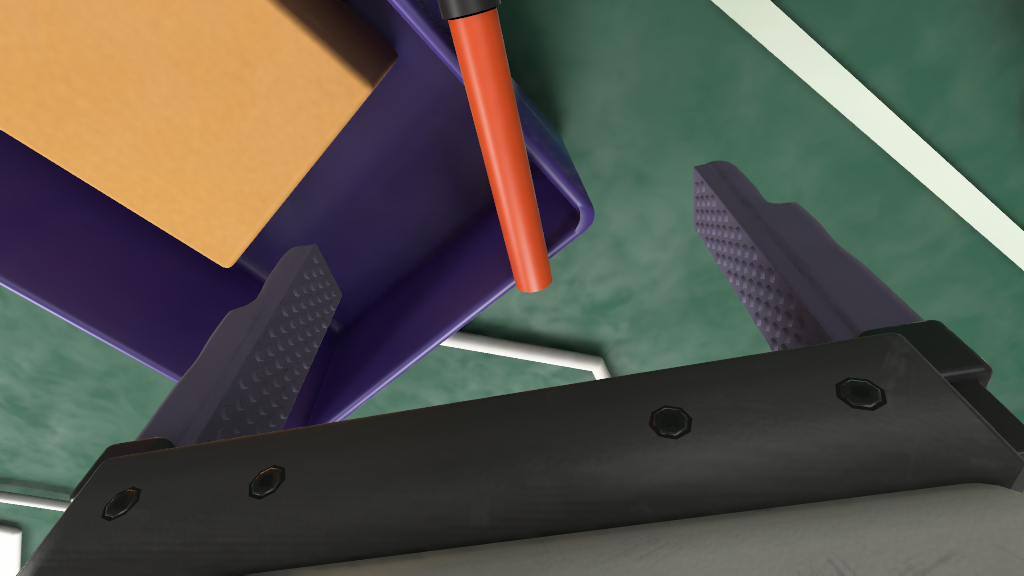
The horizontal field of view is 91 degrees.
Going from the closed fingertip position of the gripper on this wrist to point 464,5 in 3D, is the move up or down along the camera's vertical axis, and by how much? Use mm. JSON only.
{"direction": "up", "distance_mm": 90}

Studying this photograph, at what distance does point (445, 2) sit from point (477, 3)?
0.013 meters

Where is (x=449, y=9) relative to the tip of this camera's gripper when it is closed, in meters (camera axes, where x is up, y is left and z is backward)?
(0.090, 0.021, -0.041)

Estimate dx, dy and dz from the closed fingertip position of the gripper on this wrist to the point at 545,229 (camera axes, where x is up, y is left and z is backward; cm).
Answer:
(1.7, -2.1, -13.6)

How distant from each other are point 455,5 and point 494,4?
0.015 meters

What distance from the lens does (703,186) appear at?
0.435 ft

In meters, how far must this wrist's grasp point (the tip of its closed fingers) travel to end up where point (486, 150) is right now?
0.087

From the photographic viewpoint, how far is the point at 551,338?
483 mm

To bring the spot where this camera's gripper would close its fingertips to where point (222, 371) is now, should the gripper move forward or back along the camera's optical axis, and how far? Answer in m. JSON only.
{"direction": "back", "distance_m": 0.044}

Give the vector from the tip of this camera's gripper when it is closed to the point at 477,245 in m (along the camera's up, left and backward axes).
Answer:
(0.013, 0.021, -0.195)

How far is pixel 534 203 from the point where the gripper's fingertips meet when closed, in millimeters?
95

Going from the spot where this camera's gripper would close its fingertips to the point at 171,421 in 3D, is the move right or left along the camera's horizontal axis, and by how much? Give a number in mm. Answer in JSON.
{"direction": "left", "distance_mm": 63}

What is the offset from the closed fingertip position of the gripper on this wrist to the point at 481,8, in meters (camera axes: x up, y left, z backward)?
(0.090, 0.009, -0.040)

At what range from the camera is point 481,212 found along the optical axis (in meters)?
0.386

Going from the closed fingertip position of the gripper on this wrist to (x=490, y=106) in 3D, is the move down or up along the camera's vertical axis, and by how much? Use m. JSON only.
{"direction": "up", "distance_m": 0.060}

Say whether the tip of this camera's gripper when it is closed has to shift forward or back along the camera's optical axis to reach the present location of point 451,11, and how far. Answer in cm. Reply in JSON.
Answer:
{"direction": "forward", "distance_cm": 4.2}

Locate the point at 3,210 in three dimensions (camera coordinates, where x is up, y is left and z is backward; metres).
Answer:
(0.044, 0.286, -0.286)

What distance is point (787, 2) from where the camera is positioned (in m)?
0.323

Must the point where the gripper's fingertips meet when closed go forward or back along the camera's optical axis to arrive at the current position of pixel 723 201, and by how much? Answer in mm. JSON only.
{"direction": "back", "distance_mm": 31}
